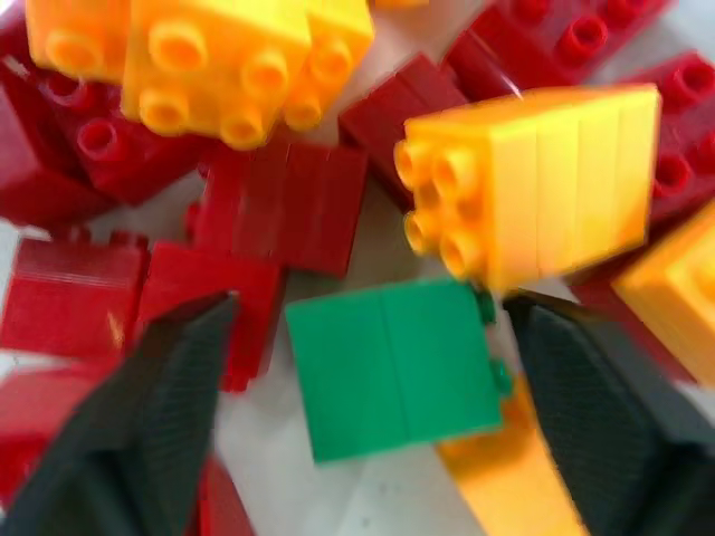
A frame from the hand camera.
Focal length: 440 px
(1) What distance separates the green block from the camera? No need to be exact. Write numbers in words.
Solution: Nine centimetres
